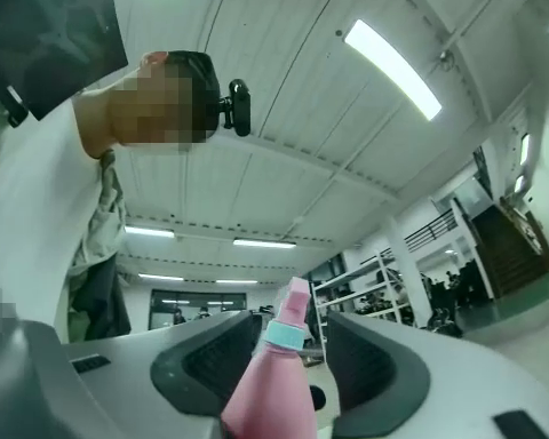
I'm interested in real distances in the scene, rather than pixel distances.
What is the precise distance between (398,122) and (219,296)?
18.284ft

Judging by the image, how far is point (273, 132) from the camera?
67.80 inches

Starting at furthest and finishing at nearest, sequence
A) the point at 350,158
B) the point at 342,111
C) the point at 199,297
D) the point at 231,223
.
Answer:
the point at 199,297
the point at 231,223
the point at 350,158
the point at 342,111

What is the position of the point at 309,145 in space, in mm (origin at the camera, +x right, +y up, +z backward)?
(391, 847, -1889)

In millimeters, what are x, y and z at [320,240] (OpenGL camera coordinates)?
(1064, -483, -3873)

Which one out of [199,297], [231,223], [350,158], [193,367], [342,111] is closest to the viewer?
[193,367]

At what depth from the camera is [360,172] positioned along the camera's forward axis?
2.261m

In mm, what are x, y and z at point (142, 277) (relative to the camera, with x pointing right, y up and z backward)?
(-3936, -1653, -4319)

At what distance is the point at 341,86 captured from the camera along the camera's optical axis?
1328 millimetres

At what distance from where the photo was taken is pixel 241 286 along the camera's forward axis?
509.1cm

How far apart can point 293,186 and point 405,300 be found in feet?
8.520

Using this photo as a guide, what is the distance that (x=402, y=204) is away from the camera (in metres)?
2.611

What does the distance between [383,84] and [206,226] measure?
323.6 centimetres

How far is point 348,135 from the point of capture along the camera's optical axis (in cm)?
178.3

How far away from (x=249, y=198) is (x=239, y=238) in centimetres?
88.0

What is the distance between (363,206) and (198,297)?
492.4 centimetres

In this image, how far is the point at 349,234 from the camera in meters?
3.640

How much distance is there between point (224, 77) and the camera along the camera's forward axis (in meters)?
1.219

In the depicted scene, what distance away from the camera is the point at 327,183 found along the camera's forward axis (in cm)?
239.7

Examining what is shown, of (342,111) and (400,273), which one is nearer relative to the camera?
(342,111)

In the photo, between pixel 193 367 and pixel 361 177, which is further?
pixel 361 177

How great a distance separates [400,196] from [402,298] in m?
1.768

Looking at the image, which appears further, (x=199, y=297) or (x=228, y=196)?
(x=199, y=297)
